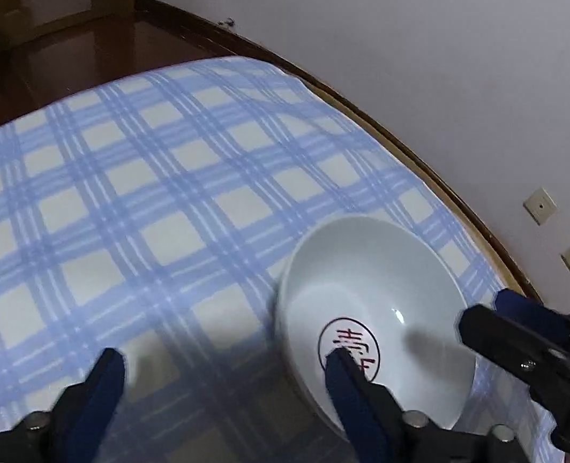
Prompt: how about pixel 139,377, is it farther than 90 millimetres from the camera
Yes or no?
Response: yes

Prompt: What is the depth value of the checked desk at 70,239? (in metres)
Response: 0.159 metres

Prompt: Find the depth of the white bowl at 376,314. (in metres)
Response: 0.184 metres

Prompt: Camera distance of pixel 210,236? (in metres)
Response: 0.185 metres

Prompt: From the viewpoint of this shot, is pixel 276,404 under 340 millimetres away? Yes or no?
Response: yes

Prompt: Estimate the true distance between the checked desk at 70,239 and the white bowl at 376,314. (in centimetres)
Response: 18.2 centimetres

